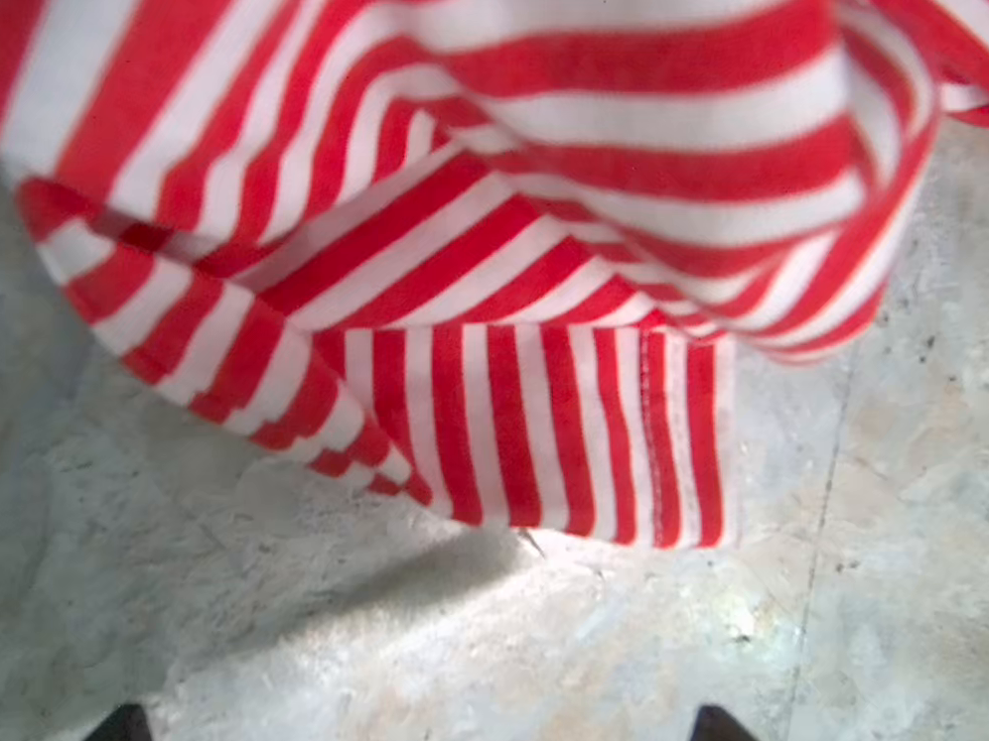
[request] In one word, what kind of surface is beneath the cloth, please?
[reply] Floor
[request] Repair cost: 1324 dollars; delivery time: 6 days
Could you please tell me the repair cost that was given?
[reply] 1324 dollars
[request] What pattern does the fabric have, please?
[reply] Red and white stripes
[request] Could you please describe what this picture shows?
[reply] A piece of red and white striped fabric hangs in loose folds above a pale, mottled surface, with two dark tips at the bottom edge of the view.
[request] Is the hem at (564,432) leftwards compared to the claw?
[reply] Nope
